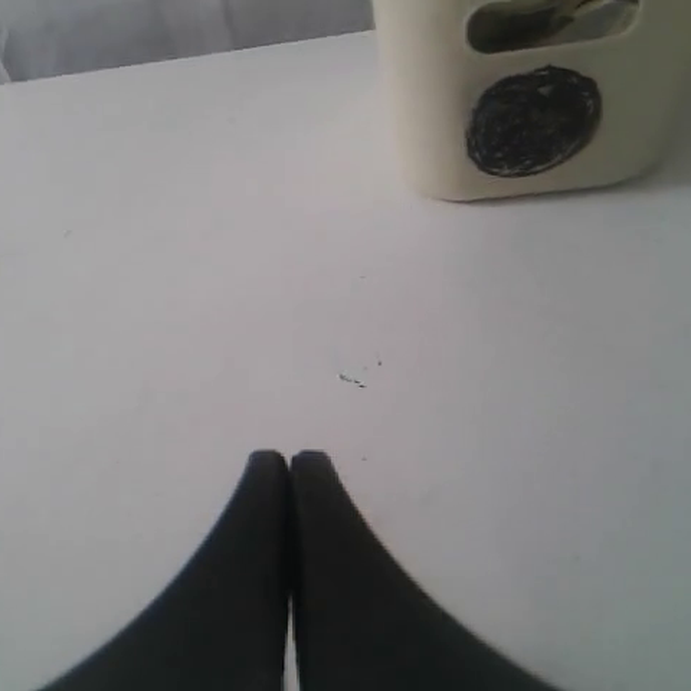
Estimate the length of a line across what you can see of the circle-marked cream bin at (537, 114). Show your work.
Real size ≈ 14.9 cm
Opposite edges: (392, 100), (678, 100)
Size in pixels = 678 − 392 = 286 px
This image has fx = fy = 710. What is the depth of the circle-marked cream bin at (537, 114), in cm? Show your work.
Depth = focal length × real size ÷ size in pixels = 710 × 14.9 ÷ 286 = 37.0 cm
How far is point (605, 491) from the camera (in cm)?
26.2
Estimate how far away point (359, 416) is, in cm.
31.2
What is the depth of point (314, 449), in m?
0.303
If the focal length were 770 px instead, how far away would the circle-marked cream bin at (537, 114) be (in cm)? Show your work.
Depth = focal length × real size ÷ size in pixels = 770 × 14.9 ÷ 286 = 40.1 cm
